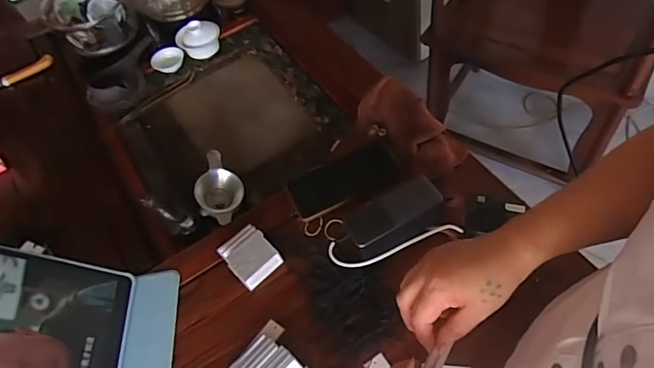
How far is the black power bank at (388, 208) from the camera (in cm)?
59.0
